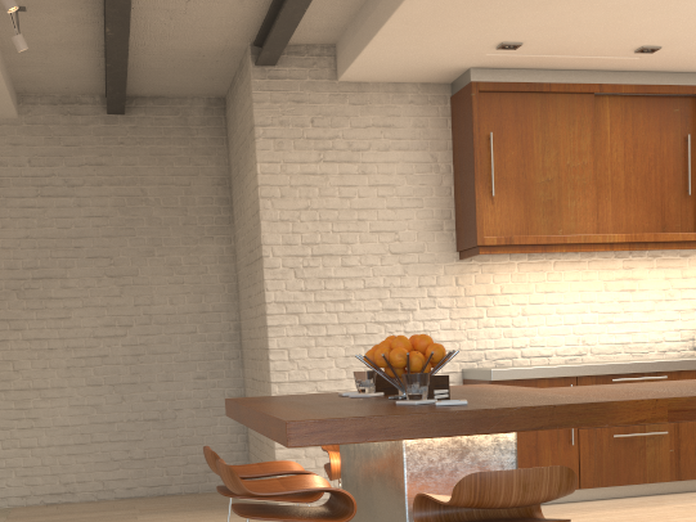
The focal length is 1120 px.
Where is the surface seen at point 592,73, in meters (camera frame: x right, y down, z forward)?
(1.60, -1.19, 7.64)

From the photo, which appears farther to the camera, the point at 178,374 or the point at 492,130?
the point at 178,374

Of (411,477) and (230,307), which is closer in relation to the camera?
(411,477)

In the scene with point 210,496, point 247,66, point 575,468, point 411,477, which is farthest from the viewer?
point 210,496

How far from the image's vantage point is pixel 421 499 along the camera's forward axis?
3.21m

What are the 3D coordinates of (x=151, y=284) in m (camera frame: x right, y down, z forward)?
(-1.51, 0.20, 8.91)

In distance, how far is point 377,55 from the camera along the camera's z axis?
7.11 m

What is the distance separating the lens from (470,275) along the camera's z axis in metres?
7.81

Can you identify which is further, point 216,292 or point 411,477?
point 216,292

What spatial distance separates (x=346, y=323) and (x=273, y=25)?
188 centimetres

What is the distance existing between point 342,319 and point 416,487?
4231mm

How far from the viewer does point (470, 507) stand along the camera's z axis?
2.94 meters

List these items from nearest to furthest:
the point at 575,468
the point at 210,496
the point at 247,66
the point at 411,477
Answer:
the point at 411,477, the point at 575,468, the point at 247,66, the point at 210,496

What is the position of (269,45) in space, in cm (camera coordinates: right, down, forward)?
(-45, -124, 716)

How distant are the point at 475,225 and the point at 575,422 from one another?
4.28m

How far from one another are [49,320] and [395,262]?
9.19ft

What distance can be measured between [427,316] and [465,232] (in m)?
0.62

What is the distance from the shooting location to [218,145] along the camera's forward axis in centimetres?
910

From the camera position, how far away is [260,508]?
3521mm

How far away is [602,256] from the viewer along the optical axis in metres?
8.03

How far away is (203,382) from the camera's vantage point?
29.3ft

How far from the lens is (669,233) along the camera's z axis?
301 inches

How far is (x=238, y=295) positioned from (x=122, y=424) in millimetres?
1355
